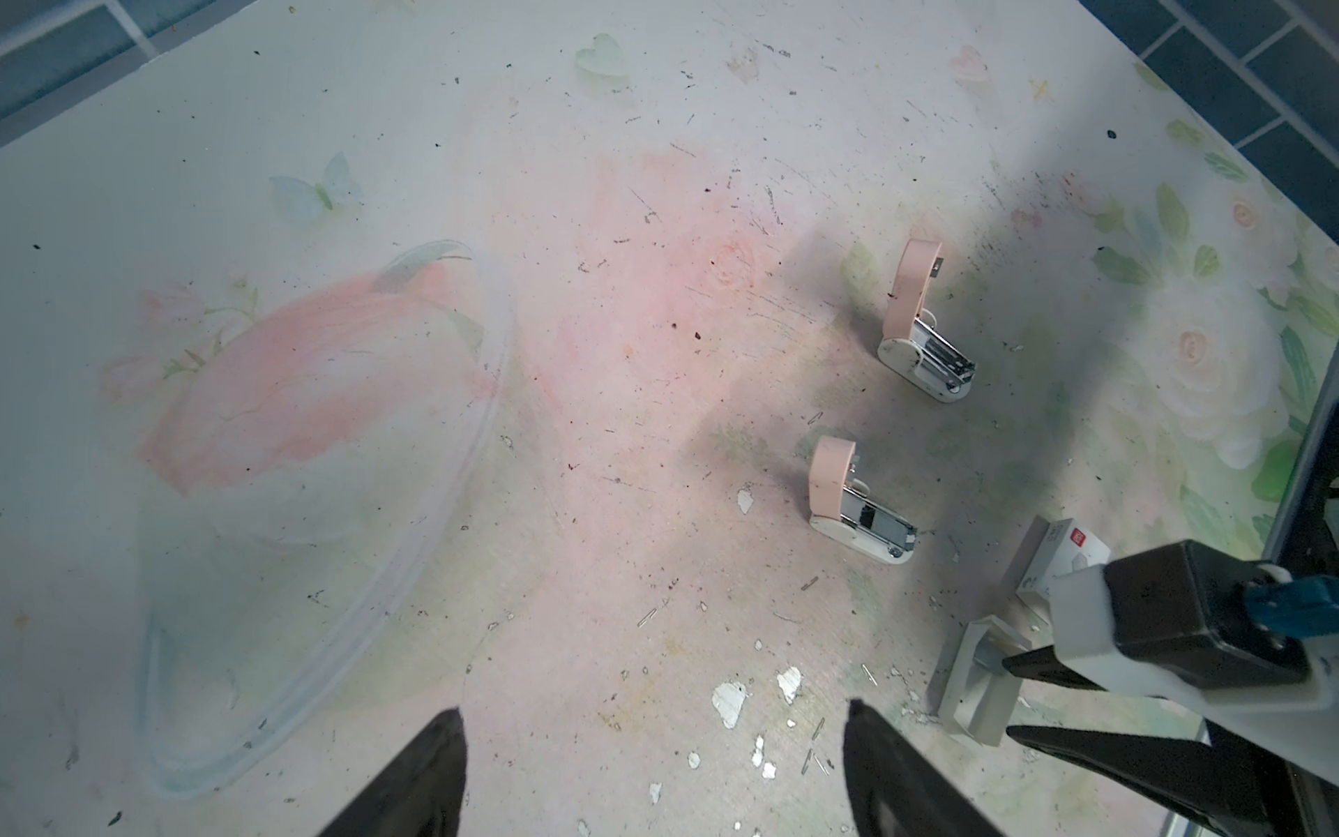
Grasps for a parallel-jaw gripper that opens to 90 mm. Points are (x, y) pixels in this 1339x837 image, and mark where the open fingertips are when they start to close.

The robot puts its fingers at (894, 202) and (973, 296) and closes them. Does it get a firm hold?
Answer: No

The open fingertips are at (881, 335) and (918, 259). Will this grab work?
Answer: Yes

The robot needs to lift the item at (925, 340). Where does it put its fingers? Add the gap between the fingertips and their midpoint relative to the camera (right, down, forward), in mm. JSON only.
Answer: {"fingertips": [[902, 412], [936, 321]], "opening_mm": 69, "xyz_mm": [172, -54, 302]}

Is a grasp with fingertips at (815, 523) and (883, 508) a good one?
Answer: No

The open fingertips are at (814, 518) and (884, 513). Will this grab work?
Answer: No

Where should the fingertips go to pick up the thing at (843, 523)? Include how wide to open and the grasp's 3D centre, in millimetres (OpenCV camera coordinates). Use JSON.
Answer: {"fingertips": [[833, 552], [865, 481]], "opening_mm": 43, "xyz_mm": [109, 32, 261]}

